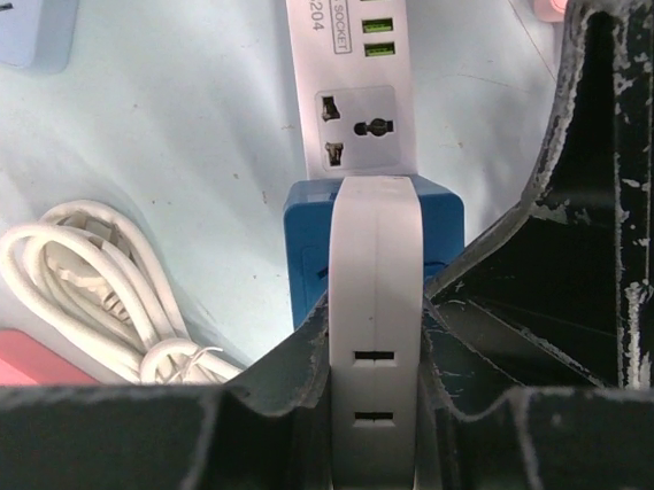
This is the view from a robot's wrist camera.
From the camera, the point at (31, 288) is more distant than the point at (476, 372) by 0.147 m.
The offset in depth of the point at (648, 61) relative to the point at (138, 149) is -0.193 m.
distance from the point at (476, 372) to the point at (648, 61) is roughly 0.054 m
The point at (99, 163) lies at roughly 0.260 m from the camera.
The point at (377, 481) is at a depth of 0.097 m.
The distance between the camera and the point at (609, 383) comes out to 0.104 m.
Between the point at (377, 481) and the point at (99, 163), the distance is 0.222 m.
